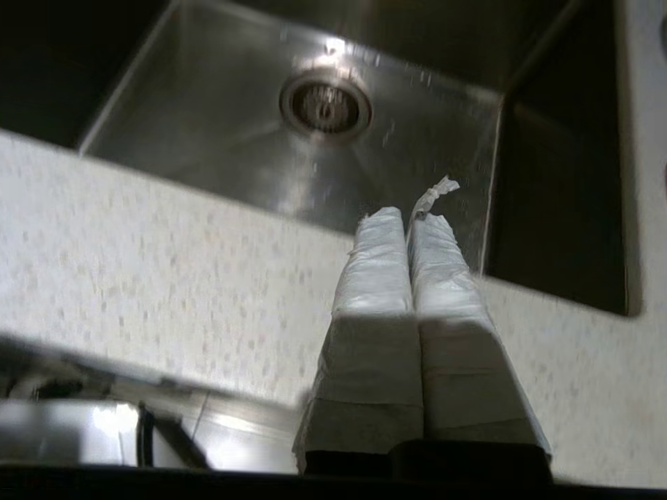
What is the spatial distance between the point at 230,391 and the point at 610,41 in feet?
1.41

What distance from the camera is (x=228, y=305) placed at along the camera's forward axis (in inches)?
8.96

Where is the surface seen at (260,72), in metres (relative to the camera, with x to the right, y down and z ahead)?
(-0.092, -0.225, 0.573)

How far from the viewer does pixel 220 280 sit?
23.1 centimetres

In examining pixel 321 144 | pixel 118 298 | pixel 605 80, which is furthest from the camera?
pixel 321 144

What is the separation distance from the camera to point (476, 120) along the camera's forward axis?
584 mm

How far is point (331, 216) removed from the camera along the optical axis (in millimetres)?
512

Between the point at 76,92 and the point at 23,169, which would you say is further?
the point at 76,92

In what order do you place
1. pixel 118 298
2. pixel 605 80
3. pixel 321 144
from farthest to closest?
pixel 321 144, pixel 605 80, pixel 118 298

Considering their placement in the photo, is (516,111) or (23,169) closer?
(23,169)

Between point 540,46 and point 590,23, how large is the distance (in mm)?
85

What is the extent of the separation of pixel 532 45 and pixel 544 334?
0.42 m

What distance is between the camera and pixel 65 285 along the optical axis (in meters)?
0.22

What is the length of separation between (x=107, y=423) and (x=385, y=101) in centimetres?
67.7

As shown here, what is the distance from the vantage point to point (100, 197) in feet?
0.78

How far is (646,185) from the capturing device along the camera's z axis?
1.021ft

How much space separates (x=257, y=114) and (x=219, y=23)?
15.2cm

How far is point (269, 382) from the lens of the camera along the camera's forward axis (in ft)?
0.71

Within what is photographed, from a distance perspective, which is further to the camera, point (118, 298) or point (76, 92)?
point (76, 92)

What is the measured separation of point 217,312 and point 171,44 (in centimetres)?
47.3

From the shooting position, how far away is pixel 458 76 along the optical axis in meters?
0.59

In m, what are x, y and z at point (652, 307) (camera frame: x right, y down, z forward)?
(0.200, 0.037, 0.268)

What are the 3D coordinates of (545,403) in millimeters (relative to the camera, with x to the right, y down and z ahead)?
(112, 81, 228)
